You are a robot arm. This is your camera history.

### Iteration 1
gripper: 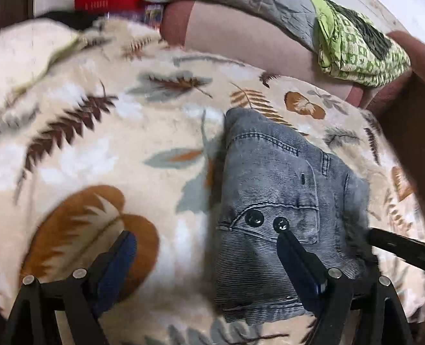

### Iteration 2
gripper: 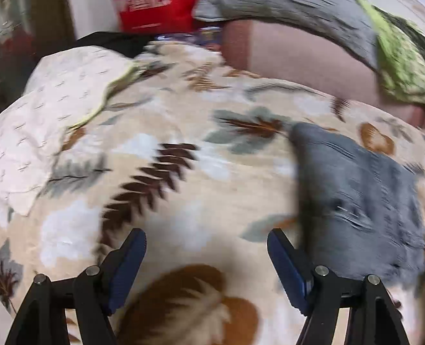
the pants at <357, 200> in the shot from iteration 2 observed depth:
18.1 cm
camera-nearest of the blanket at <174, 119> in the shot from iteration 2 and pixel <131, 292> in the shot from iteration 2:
Pixel <131, 292> in the shot from iteration 2
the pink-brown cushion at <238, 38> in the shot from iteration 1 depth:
51.7 cm
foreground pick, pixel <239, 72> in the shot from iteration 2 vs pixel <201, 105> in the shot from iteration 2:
Pixel <201, 105> in the shot from iteration 2
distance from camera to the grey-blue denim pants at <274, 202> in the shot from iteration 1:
16.1 cm
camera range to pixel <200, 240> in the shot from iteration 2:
19.6 cm
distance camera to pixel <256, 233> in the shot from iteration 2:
20.4 cm
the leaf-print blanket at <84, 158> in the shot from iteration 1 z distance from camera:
19.1 cm
